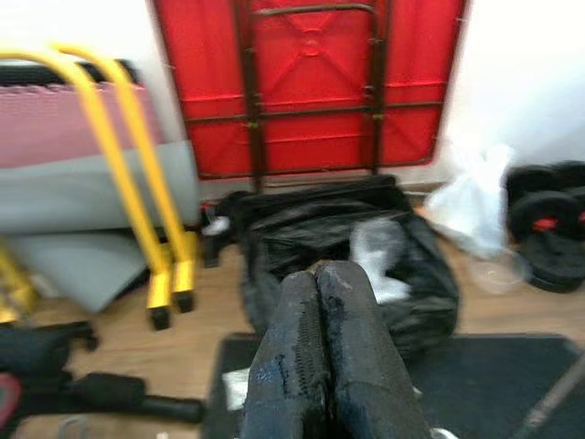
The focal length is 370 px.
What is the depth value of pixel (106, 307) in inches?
About 43.8 inches
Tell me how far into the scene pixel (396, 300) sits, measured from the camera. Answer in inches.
About 33.0 inches
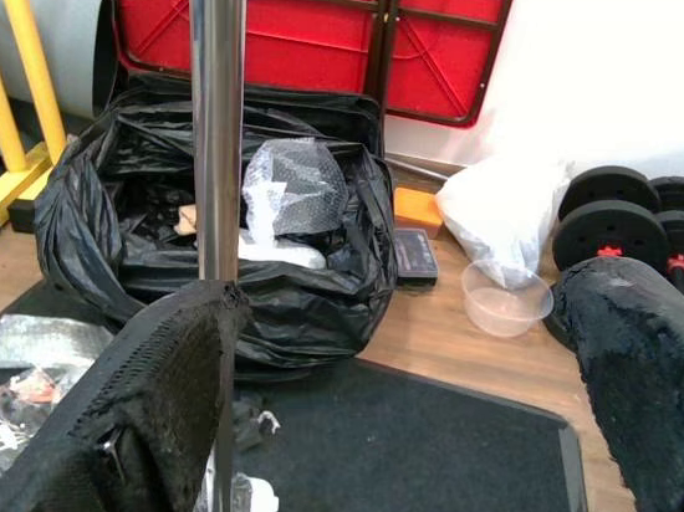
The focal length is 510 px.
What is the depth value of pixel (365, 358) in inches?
About 32.7 inches
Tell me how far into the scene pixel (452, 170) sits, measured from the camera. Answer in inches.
About 48.9 inches
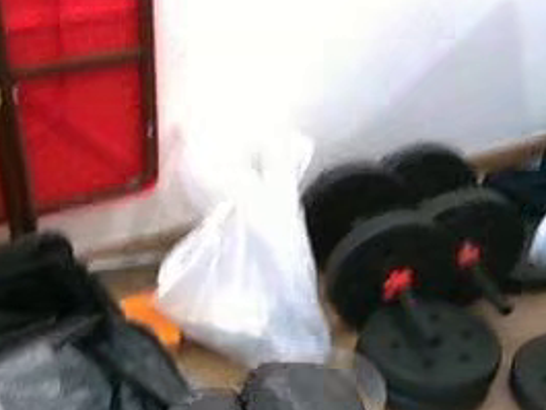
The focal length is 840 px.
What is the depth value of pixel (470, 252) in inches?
About 50.3 inches
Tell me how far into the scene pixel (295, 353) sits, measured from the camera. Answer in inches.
About 45.6 inches
